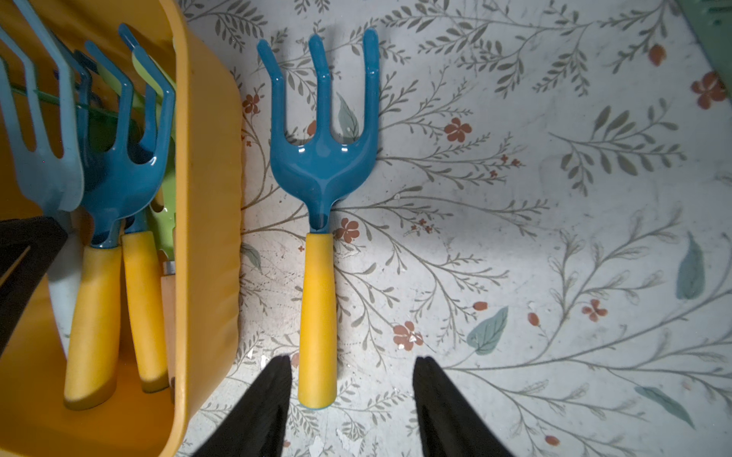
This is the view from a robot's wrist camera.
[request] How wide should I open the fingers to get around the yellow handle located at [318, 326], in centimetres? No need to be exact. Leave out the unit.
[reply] 2
